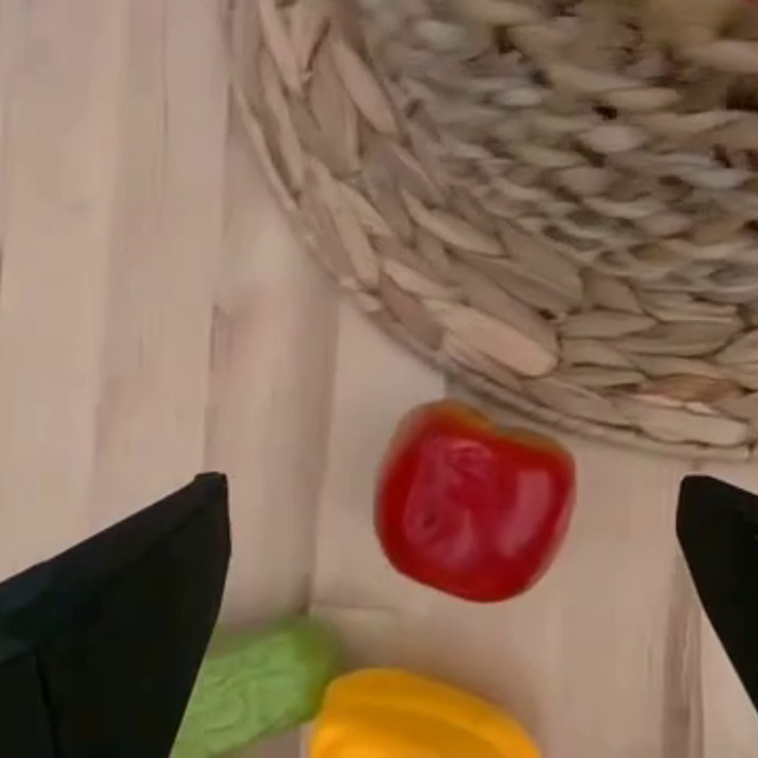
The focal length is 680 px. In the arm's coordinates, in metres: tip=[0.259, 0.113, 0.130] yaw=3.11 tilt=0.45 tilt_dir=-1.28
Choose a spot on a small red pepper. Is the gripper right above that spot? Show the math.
Small red pepper: at (472, 504)
Going straight down, the gripper lands at: (485, 466)
Error right in the image ≈ -0.004 m
Error up in the image ≈ -0.011 m
Image right, in the arm's axes = (cos(yaw), sin(yaw)) = (cos(3.11), sin(3.11)) = (-1.000, 0.032)
Image up, in the arm's axes = (-sin(yaw), cos(yaw)) = (-0.032, -1.000)
Move = error right × image right + error up × image up = -0.004 × (-1.000, 0.032) + (-0.011) × (-0.032, -1.000) = (0.004, 0.011) m
New position = tip + move = (0.259, 0.113) + (0.004, 0.011) = (0.263, 0.124) m
Distance to move = √(0.004² + 0.011²) = 0.012 m
Lined up (within 0.02 m)? 0.012 < 0.02, so yes
